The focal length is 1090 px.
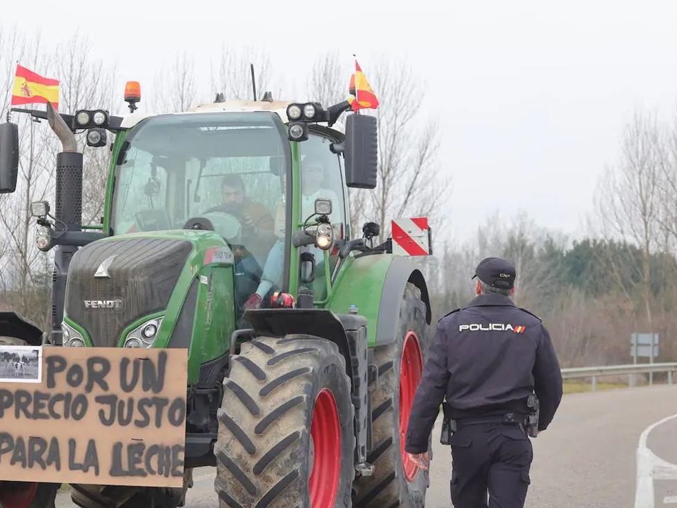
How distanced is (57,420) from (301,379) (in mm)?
1402

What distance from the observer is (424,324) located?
936cm

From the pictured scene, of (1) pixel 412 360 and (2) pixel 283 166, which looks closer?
(2) pixel 283 166

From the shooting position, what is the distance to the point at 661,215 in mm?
48101

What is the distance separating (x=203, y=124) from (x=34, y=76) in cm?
161

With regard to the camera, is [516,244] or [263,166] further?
[516,244]

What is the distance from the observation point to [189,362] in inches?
254

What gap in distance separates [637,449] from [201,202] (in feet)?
30.4

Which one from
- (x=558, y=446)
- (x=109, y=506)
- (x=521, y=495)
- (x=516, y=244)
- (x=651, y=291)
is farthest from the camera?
(x=516, y=244)

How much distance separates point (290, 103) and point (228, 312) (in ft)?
5.48

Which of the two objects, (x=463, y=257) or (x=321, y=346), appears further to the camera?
(x=463, y=257)

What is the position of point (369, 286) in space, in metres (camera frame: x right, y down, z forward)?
(0.24, 0.25, 8.31)

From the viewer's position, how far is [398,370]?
325 inches

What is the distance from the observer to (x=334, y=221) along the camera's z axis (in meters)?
8.53

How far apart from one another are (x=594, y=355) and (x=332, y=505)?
4787cm

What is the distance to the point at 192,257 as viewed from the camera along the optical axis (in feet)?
21.6

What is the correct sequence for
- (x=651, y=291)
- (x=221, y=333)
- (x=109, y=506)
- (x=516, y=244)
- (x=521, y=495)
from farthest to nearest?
(x=516, y=244)
(x=651, y=291)
(x=109, y=506)
(x=221, y=333)
(x=521, y=495)

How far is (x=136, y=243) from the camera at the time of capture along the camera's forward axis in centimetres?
662

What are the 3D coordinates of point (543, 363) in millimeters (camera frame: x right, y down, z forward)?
(1073, 573, 5744)

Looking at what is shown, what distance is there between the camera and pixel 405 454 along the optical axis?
8637 millimetres

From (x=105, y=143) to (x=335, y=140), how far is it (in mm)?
1789

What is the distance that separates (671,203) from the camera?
47673mm

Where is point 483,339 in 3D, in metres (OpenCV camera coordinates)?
(0.75, 0.44, 5.67)
